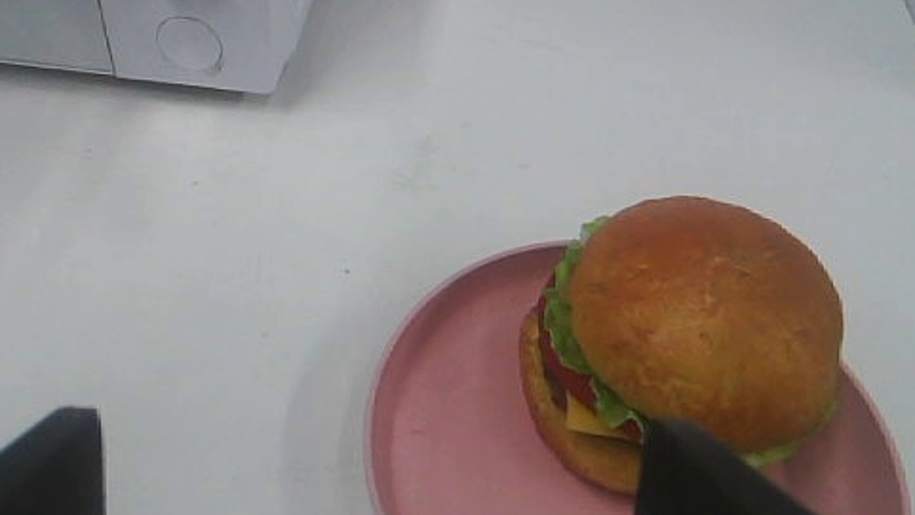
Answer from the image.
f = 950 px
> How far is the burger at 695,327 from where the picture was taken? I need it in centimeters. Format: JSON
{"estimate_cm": 31.2}
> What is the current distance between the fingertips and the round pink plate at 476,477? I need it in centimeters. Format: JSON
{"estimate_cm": 27.1}
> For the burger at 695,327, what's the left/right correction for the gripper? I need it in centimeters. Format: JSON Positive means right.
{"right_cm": 10.6}
